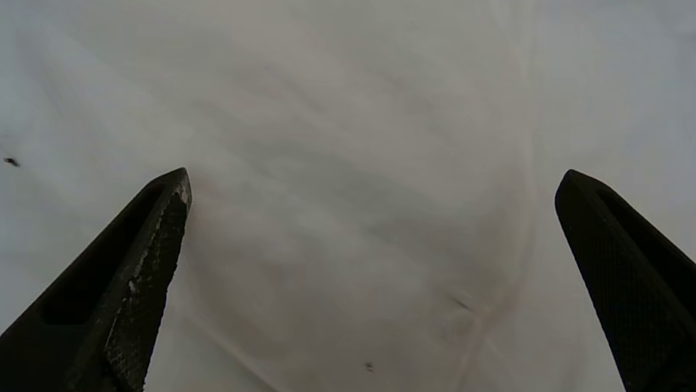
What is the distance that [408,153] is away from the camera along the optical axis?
0.142m

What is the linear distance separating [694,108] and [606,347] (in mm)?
106

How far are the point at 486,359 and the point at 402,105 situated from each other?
7.7cm

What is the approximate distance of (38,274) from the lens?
140mm

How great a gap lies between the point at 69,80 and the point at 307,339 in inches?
3.76

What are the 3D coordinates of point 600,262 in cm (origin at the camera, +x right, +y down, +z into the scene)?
(5.3, 1.4, 10.5)

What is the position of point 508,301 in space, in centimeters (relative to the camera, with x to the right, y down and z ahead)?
(4.8, 3.2, 14.9)

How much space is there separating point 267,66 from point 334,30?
0.023m

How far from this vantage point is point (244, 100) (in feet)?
0.444

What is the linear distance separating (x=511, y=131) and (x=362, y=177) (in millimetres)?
55

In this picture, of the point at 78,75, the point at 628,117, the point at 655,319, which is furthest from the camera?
the point at 628,117

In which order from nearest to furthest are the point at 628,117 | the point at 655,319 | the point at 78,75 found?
the point at 655,319 → the point at 78,75 → the point at 628,117

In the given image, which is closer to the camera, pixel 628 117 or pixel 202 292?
pixel 202 292

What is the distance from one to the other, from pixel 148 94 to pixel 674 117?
0.186 m

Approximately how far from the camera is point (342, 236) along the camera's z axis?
0.444 ft

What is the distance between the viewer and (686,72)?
0.200m

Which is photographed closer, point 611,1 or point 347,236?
point 347,236

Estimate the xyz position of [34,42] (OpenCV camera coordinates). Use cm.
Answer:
(-8.6, -4.2, 13.1)

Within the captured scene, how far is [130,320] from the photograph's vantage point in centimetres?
8.6

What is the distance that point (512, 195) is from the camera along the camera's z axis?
156 millimetres

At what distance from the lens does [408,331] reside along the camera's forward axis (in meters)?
0.135

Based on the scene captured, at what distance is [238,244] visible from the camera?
13.2 centimetres

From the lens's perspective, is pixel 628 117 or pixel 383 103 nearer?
pixel 383 103
